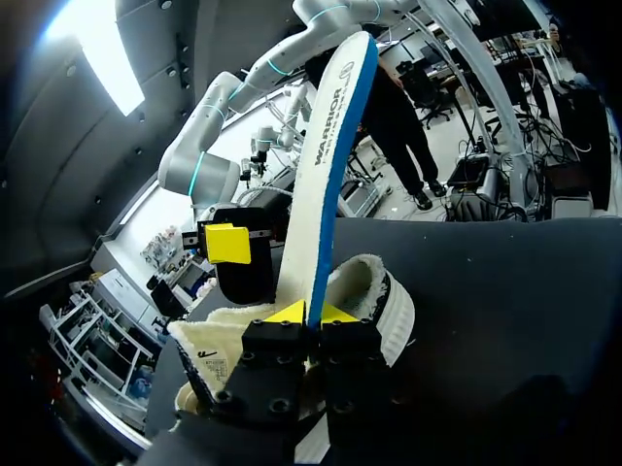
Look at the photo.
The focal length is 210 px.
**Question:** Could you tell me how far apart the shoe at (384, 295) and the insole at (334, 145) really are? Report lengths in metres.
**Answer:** Roughly 0.096 m in a straight line.

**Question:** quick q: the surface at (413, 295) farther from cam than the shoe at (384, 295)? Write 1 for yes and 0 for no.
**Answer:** 1

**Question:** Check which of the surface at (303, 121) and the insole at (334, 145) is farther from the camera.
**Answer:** The surface at (303, 121) is the farther one.

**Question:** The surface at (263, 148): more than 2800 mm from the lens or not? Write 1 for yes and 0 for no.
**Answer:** 0

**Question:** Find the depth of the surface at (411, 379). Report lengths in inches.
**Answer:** 3.8 in or so.

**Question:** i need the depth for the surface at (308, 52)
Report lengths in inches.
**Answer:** That's 16.3 in.

